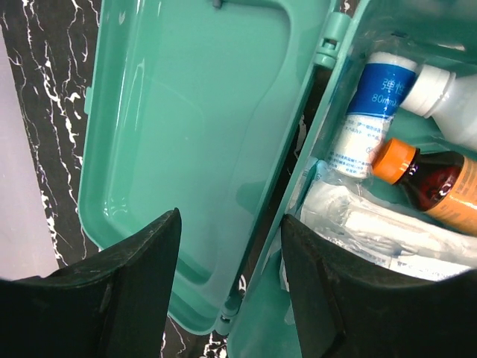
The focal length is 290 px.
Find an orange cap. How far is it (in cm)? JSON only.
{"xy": [393, 159], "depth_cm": 18.9}
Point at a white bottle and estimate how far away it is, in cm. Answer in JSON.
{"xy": [441, 96], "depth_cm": 17.4}
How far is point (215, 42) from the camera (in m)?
0.178
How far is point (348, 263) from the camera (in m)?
0.081
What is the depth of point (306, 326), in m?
0.096
